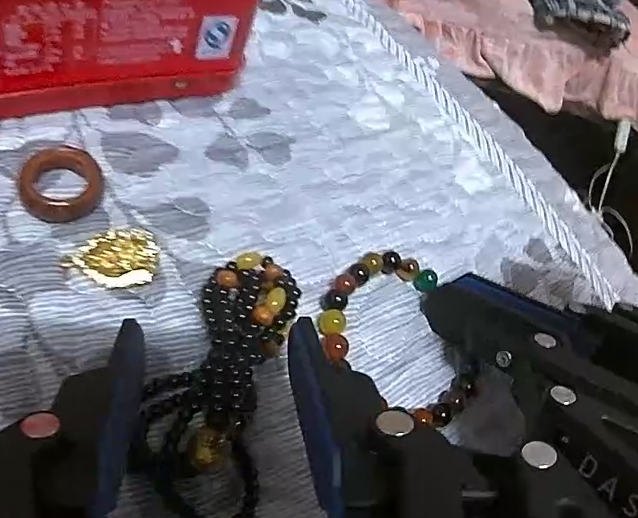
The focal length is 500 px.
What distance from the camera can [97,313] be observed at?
0.13m

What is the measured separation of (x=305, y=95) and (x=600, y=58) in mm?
1141

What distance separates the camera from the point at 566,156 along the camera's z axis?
1250mm

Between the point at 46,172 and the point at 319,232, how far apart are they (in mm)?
98

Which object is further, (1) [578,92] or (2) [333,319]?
(1) [578,92]

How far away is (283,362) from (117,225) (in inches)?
2.63

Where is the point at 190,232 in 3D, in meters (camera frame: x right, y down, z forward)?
(-0.041, -0.008, 0.155)

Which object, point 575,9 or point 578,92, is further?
point 578,92

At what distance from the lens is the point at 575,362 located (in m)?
0.12

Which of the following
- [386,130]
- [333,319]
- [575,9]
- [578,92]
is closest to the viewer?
[333,319]

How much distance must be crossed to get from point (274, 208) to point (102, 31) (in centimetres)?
8.9

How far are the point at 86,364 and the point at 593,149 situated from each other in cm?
146.6

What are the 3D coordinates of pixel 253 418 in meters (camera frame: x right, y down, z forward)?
(-0.016, 0.043, 0.127)

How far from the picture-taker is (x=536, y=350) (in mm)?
126

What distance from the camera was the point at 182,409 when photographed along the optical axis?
4.69 inches

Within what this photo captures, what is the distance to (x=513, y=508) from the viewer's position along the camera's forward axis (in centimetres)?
6.6

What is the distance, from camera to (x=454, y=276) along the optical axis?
18.8 cm

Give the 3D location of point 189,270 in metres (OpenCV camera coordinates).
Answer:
(-0.039, 0.004, 0.147)

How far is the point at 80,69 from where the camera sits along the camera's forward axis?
0.15 m

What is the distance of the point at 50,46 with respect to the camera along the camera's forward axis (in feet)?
0.46

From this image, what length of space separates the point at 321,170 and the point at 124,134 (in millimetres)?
79

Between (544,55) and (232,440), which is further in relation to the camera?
(544,55)

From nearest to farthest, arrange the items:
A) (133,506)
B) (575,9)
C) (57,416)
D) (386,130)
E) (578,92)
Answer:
1. (57,416)
2. (133,506)
3. (386,130)
4. (575,9)
5. (578,92)
